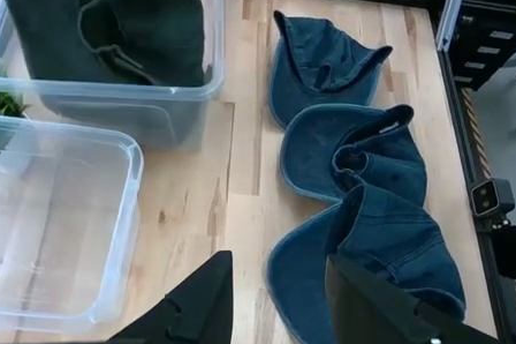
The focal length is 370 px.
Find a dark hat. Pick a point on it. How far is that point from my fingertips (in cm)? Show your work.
Where the fingertips would meet: pixel (285, 269), depth ≈ 11.0 cm
Dark hat: pixel (348, 142), depth ≈ 53.2 cm
Forward = object depth − fingertip depth = 53.2 − 11.0 = 42.2 cm
Right of the fingertips ≈ 12.9 cm
Down from the fingertips ≈ -10.7 cm
Total distance = √(forward² + right² + down²) = √(42.2² + 12.9² + (-10.7)²) = 45.4 cm
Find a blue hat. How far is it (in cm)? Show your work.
Pixel: (325, 66)
Edge pixels: (273, 68), (378, 75)
Span in the image = √((378 − 273)² + (75 − 68)²) = 105 px
True span ≈ 15.9 cm
Distance = focal length × true span ÷ span in the image = 370 × 15.9 ÷ 105 = 56.0 cm
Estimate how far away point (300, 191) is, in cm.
48.3
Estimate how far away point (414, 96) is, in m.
0.62
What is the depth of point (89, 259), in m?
0.46
